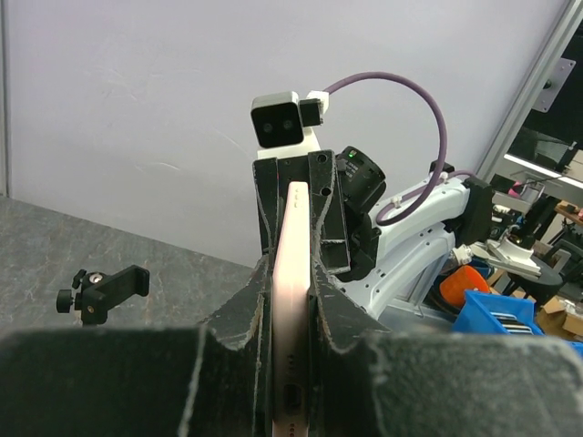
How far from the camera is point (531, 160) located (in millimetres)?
906

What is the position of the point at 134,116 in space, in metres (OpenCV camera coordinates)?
(-0.342, -0.217, 0.747)

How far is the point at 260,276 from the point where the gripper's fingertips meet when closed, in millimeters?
33

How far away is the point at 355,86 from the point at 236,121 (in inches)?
10.08

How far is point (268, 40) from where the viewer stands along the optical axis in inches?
26.96

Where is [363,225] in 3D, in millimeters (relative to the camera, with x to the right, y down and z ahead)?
(76, 6, 410)

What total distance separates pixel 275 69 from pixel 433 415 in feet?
2.455

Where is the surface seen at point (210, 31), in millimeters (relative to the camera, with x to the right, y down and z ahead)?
(-165, -362, 680)

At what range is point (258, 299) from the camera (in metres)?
0.097

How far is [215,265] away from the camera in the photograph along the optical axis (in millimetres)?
795

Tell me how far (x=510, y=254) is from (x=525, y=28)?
879 millimetres

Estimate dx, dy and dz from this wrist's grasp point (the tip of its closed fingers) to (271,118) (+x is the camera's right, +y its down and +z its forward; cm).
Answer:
(-2.0, -10.5, 15.7)

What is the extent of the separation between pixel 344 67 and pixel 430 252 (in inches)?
15.81

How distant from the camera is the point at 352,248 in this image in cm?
40.4

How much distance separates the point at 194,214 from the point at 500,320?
74.9 cm

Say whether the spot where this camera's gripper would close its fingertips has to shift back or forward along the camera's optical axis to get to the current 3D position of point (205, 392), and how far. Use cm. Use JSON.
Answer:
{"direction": "back", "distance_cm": 10.8}

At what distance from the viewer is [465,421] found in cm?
2.9

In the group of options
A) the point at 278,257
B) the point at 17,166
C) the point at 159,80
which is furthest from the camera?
the point at 17,166

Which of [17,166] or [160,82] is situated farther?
[17,166]

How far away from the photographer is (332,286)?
10.8 cm

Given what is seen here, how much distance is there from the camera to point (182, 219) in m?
0.836

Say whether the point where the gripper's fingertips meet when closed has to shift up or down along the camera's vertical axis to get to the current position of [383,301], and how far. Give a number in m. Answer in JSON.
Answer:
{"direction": "down", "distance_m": 0.106}

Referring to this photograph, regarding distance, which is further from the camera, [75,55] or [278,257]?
[75,55]

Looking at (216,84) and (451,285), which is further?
(451,285)

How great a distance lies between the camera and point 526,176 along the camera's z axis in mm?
919

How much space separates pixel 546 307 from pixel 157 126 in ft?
9.673

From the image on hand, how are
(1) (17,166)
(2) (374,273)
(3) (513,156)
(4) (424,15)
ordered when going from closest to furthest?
1. (2) (374,273)
2. (4) (424,15)
3. (1) (17,166)
4. (3) (513,156)
